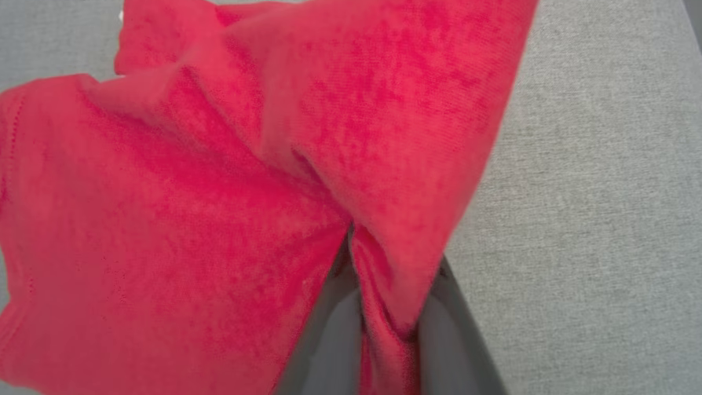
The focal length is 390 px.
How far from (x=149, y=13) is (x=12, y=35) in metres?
0.083

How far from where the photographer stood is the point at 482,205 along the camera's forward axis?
0.597 feet

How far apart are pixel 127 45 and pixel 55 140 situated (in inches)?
2.27

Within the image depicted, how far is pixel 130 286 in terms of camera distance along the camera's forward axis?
0.543 ft

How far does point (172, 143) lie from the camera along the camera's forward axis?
0.159m

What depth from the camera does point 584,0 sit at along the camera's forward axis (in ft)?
0.662

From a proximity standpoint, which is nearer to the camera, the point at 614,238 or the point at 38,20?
the point at 614,238

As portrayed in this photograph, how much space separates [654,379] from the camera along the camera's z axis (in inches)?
6.67

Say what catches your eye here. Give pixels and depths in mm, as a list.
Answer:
- red cloth (227, 175): 153 mm

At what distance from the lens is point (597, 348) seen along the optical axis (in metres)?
0.172

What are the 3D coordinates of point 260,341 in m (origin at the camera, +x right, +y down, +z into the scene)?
(-0.034, 0.055, 0.151)

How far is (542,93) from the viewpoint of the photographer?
191mm

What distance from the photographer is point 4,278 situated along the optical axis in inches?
7.43

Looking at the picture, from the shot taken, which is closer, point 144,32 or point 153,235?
point 153,235

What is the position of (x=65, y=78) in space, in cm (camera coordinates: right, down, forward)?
(-14.2, -5.9, 19.4)

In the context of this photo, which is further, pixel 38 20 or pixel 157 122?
pixel 38 20
